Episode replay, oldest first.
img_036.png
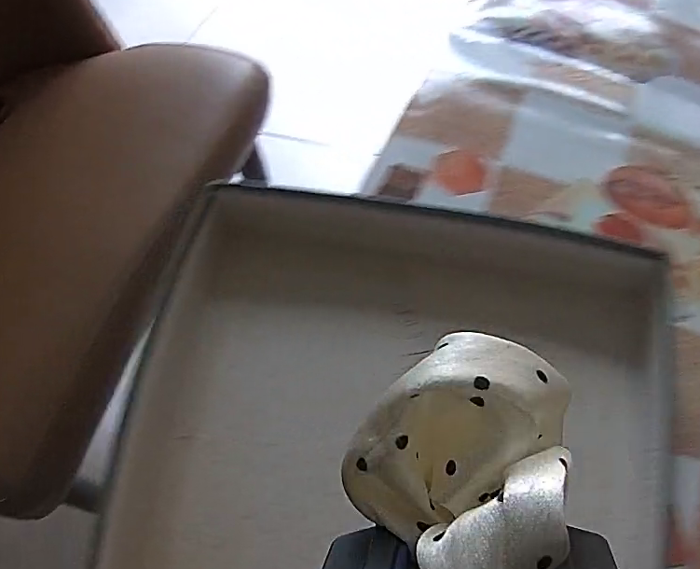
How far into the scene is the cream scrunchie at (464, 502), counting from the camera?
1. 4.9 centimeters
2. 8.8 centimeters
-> 2.
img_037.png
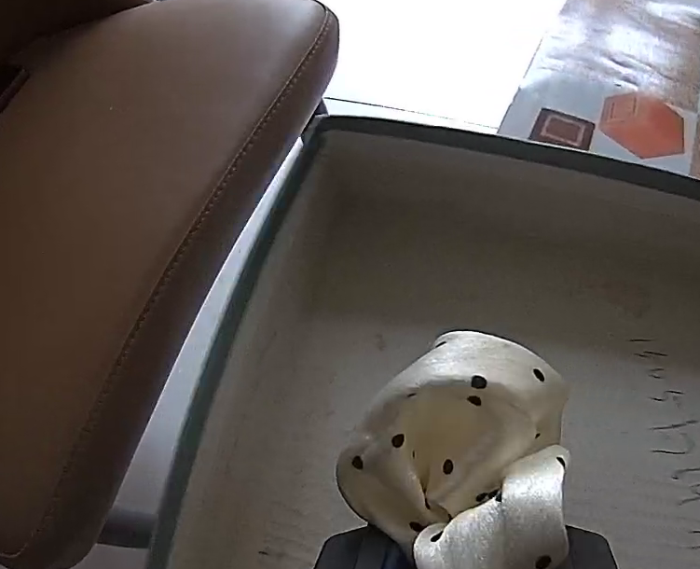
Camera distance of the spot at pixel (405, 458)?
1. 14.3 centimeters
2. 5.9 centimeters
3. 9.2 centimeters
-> 3.
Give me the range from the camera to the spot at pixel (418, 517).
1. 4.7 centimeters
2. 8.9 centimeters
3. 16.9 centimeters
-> 2.
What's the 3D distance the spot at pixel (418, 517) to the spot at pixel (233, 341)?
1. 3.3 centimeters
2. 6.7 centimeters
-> 2.
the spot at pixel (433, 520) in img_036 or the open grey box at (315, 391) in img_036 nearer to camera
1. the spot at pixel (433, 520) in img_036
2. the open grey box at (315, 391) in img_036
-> 1.
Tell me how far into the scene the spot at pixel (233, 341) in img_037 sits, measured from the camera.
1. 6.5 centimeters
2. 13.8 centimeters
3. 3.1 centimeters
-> 2.
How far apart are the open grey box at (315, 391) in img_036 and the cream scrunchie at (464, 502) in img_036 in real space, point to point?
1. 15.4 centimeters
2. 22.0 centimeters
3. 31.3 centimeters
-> 1.
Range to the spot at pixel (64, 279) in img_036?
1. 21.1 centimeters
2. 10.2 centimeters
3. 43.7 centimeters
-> 3.
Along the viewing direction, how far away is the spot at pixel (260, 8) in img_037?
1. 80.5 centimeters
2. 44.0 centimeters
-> 2.
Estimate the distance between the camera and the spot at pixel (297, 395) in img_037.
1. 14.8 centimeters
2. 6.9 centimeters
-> 1.
